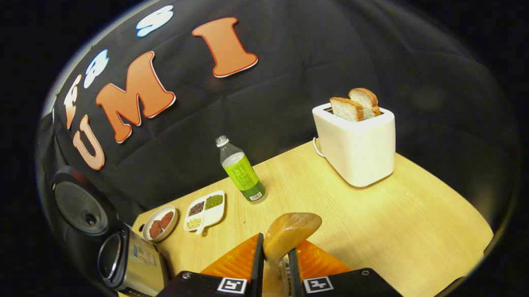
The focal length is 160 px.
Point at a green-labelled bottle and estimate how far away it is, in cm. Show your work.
Location: (242, 170)
Opposite edges: (227, 175), (249, 162)
Apparent size = √((249 - 227)² + (175 - 162)²) = 26 px
Actual size ≈ 6.0 cm
Distance from the camera = focal length × actual size / apparent size = 160 × 6.0 / 26 = 36.9 cm
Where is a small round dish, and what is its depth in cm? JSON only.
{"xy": [160, 223], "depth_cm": 47.0}
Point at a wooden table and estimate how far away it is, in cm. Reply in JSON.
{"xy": [404, 221], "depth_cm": 20.4}
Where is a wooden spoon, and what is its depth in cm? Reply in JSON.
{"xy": [291, 232], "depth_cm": 10.7}
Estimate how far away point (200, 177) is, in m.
0.623
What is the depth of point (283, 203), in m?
0.382
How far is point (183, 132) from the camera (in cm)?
51.6
